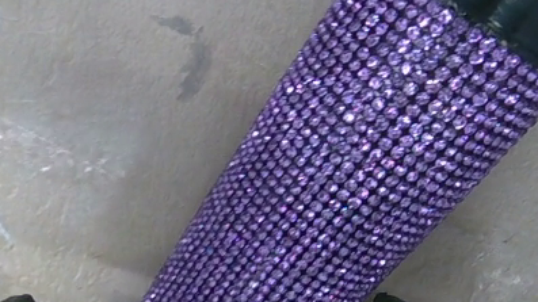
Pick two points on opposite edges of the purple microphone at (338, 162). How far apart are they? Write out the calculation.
Real size ~ 3.8 cm
Edge pixels: (273, 95), (417, 244)
Size in pixels = sqrt((417 - 273)**2 + (244 - 95)**2) = 207 px
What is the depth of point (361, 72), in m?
0.093
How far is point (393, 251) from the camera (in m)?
0.108
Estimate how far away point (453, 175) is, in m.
0.097
